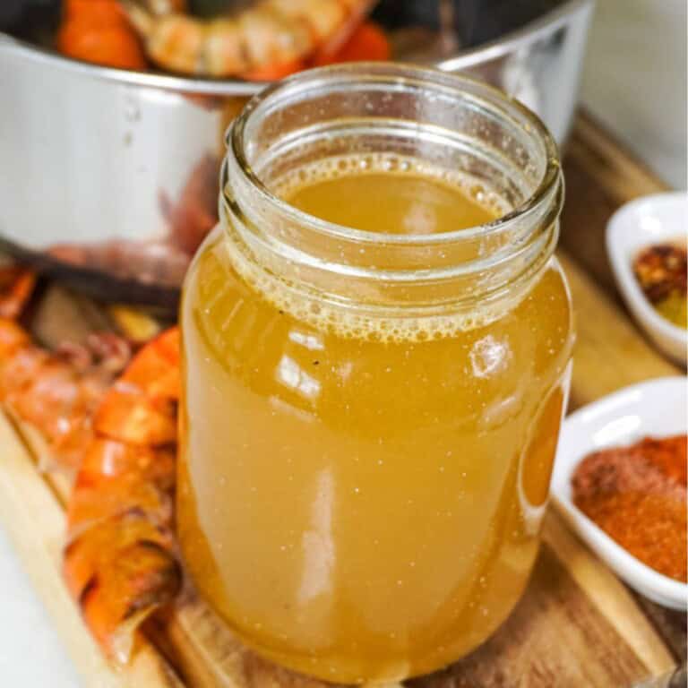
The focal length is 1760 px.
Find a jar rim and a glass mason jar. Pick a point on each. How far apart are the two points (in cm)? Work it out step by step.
Jar rim: pixel (399, 78), depth ≈ 38.6 cm
Glass mason jar: pixel (371, 382), depth ≈ 34.6 cm
Difference in the image plane ≈ 6.6 cm
Depth difference = 38.6 − 34.6 = 4.0 cm
Straight-line distance = √(difference in the image plane² + depth difference²) = √(6.6² + 4.0²) = 7.7 cm
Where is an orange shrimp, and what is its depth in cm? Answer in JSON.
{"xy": [128, 503], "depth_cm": 43.0}
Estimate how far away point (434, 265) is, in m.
0.34
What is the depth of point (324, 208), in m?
0.38
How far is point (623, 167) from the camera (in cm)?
57.6
